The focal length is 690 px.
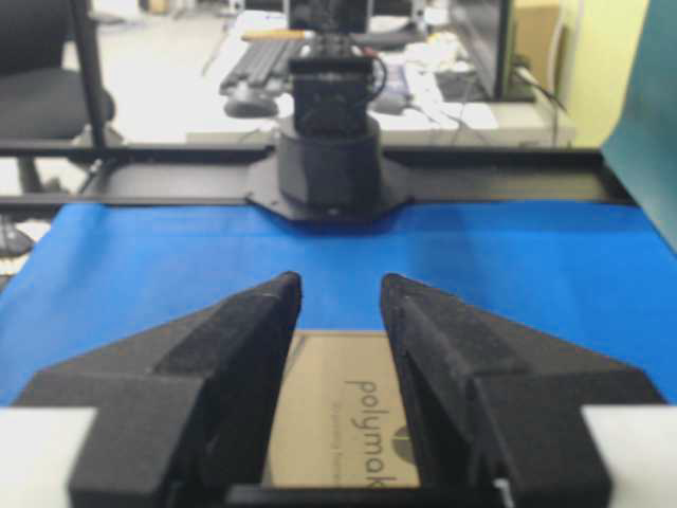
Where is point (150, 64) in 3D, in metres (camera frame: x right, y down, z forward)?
(-0.877, -0.956, 3.285)

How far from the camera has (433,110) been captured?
1.040 m

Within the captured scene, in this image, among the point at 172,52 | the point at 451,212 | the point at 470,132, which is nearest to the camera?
the point at 451,212

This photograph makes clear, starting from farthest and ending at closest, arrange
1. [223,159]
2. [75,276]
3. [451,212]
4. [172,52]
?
[172,52] > [223,159] > [451,212] > [75,276]

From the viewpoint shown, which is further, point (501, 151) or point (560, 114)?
point (560, 114)

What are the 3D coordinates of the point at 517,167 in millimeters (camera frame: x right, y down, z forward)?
(198, -104, 742)

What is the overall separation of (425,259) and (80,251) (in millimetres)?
298

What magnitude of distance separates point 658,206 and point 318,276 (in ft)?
1.040

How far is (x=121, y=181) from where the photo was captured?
0.721 m

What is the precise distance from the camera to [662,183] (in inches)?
24.13

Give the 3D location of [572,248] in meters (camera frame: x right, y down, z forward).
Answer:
(0.208, -0.014, 0.600)

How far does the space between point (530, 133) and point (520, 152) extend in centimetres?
27.8

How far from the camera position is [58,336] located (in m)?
0.497

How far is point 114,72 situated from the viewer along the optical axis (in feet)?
10.375

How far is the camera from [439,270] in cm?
56.9

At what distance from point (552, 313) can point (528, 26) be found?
1.219 metres

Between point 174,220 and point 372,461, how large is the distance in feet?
1.113

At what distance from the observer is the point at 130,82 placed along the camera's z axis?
3040 mm

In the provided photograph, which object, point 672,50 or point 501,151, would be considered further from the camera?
point 501,151

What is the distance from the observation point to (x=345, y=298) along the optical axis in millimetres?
534

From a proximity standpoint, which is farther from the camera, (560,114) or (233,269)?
(560,114)

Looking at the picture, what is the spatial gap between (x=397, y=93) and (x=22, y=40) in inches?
36.68

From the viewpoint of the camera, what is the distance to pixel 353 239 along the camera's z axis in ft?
2.007
